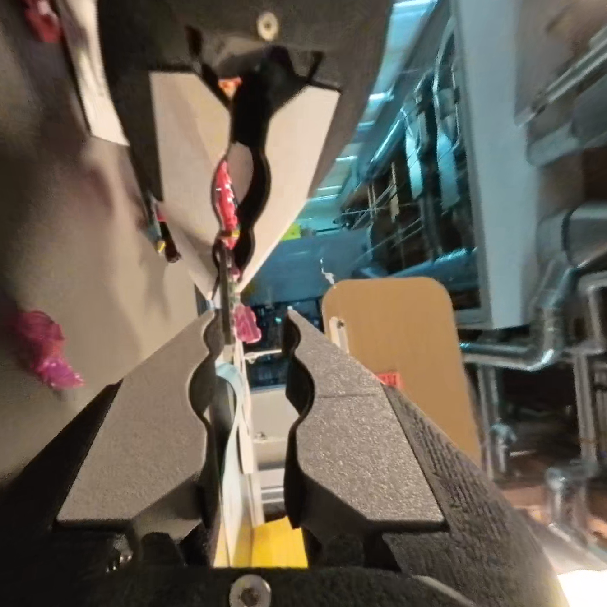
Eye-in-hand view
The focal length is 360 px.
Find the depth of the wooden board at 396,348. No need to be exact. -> about 61 cm
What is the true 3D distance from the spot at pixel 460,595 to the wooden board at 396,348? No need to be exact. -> about 57 cm
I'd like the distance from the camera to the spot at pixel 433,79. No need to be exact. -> about 439 cm
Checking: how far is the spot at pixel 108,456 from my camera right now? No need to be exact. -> about 7 cm
